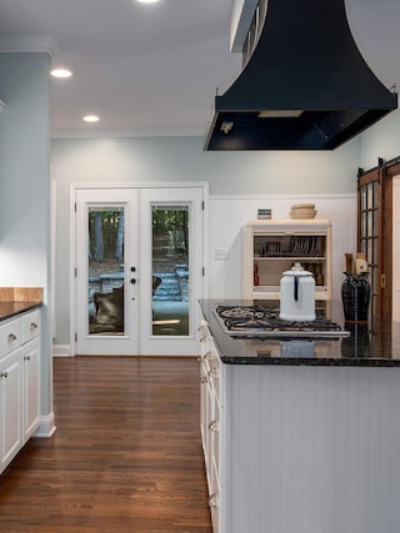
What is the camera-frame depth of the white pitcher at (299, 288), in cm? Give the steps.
Edges: (297, 262), (297, 321)
True size across the view ≈ 27.1 cm
Size in the image = 321 - 262 = 59 px
Focal length ≈ 510 px
Distance from the camera = focal length × true size / size in the image = 510 × 27.1 / 59 = 234.3 cm
